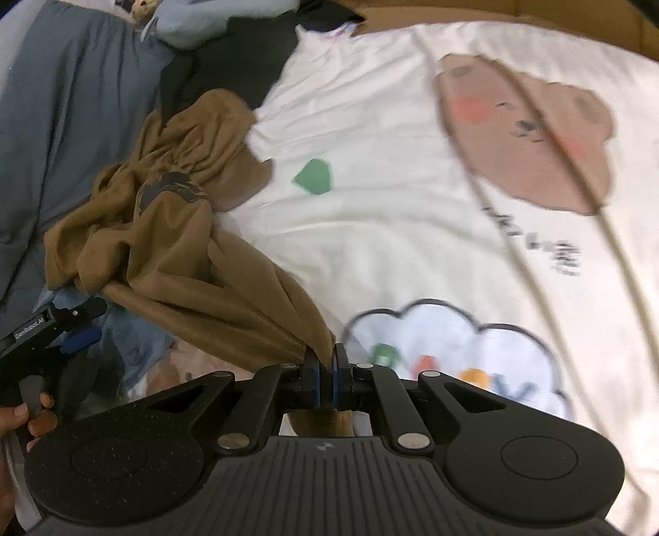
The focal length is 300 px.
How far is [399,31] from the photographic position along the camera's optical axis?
1.027 feet

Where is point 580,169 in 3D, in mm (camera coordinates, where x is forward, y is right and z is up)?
(169, 199, 87)

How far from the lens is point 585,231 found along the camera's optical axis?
0.158m

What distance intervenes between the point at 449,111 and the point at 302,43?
25.8 cm

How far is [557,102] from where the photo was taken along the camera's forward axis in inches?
7.38

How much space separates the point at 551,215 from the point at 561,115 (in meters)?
0.112

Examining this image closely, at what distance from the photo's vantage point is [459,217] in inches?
8.27

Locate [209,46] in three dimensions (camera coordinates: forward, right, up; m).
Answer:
(0.384, -0.197, 0.397)

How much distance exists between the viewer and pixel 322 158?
299 millimetres

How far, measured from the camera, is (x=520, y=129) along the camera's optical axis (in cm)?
20.1

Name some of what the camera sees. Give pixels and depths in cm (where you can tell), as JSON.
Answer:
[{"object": "brown shirt", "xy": [172, 247]}, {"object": "white bed sheet", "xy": [391, 231], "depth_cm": 23.8}]

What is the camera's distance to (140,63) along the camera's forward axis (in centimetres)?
36.3

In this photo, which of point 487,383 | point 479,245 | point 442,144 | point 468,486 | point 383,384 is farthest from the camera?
point 442,144

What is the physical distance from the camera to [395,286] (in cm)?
22.0

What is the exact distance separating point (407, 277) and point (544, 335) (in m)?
0.105

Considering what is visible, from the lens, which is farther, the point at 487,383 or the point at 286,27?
the point at 286,27

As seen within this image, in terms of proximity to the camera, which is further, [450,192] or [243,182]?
[243,182]
